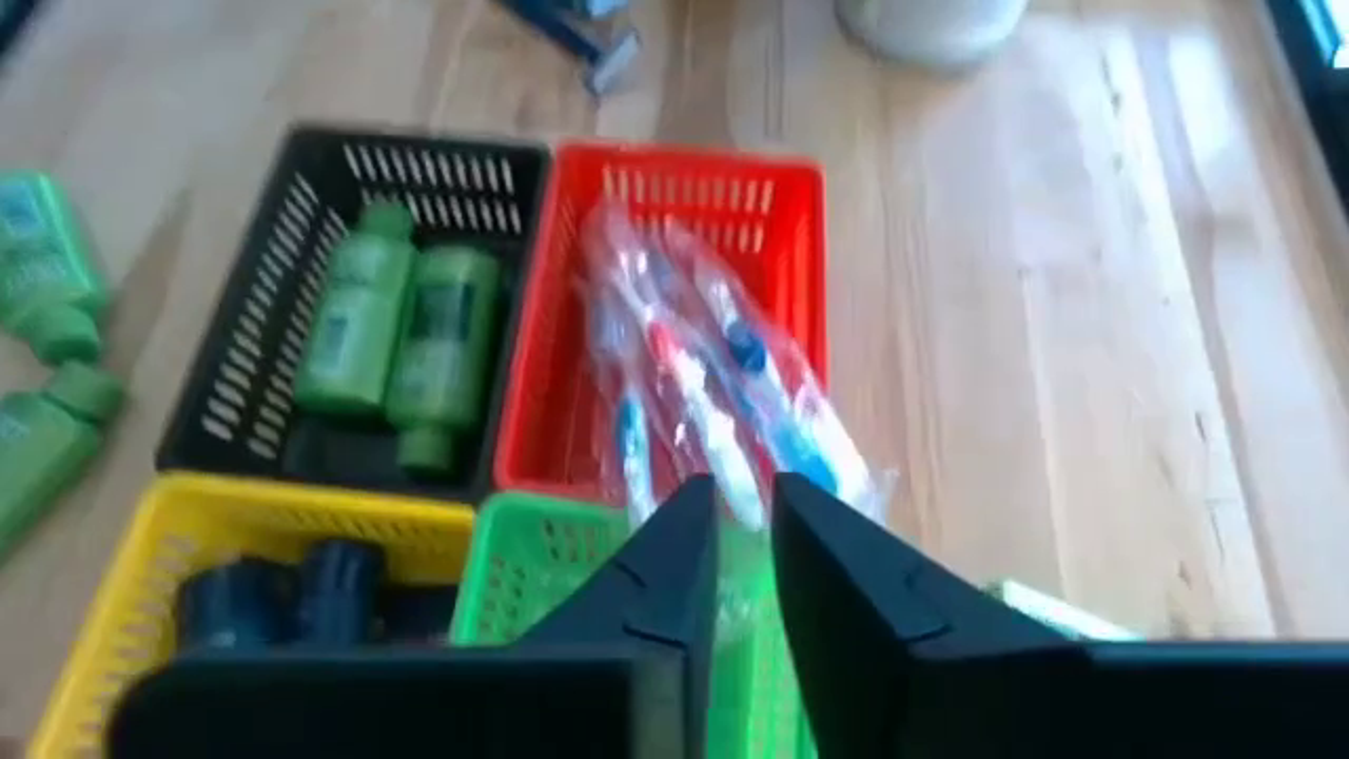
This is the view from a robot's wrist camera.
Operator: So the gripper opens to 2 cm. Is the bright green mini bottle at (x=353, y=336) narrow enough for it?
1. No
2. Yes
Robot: 1. No
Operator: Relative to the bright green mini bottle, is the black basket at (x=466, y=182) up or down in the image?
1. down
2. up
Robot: 2. up
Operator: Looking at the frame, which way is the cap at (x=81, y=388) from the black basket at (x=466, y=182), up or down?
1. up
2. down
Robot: 2. down
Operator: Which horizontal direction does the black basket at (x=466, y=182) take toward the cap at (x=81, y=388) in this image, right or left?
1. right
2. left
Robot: 2. left
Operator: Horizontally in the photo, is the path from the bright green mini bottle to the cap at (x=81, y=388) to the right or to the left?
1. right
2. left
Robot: 2. left
